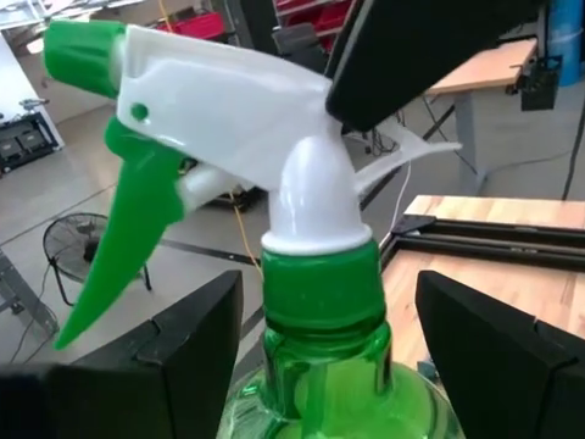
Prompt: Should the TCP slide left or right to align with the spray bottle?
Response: The answer is left.

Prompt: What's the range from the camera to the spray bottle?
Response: It's roughly 8.0 centimetres from the lens.

